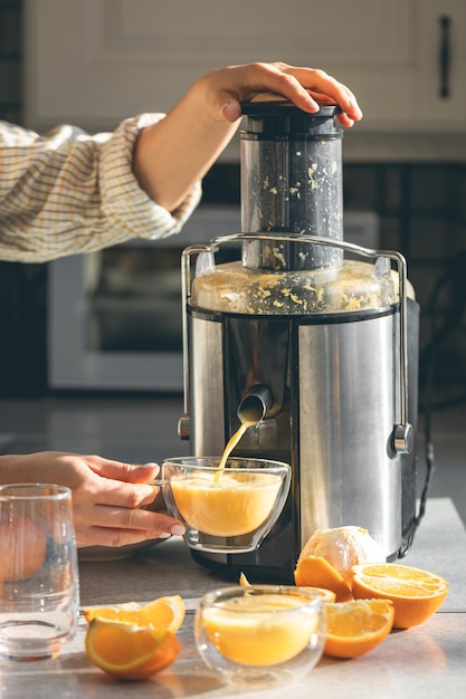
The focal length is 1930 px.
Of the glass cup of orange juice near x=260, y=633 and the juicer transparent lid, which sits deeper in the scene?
The juicer transparent lid
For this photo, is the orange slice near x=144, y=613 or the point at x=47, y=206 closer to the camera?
The orange slice near x=144, y=613
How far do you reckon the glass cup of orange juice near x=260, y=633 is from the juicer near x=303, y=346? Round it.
Approximately 0.4 meters
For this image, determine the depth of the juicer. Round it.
Approximately 1.7 meters
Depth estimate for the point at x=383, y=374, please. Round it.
Approximately 1.7 meters
